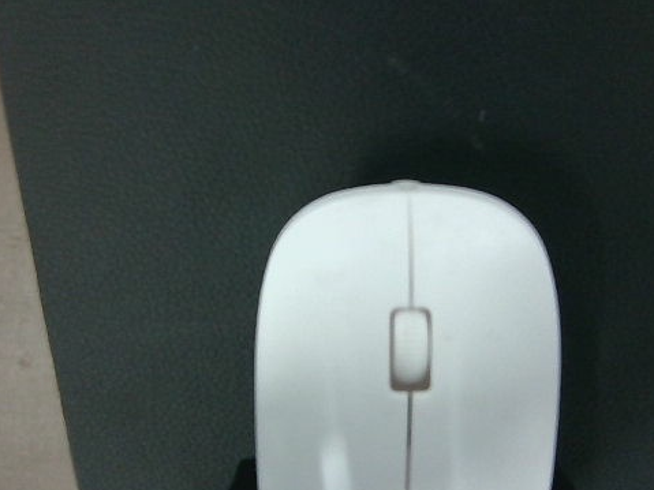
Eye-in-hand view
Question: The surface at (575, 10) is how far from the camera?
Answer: 5.0 in.

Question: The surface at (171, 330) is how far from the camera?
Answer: 6.0 in.

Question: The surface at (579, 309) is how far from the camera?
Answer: 5.7 in.

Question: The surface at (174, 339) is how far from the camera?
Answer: 6.0 in.

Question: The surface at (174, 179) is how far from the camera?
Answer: 5.6 in.

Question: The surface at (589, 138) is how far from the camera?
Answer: 5.3 in.

